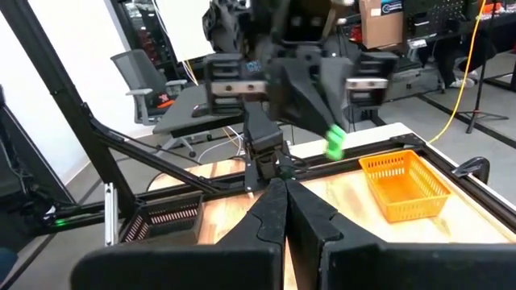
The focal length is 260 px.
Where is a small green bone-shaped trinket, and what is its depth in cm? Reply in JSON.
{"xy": [335, 135], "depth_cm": 17.9}
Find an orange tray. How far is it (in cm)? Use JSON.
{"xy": [411, 192], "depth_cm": 52.1}
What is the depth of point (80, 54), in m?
2.66
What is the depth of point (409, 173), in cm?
55.2
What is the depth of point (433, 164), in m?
0.57
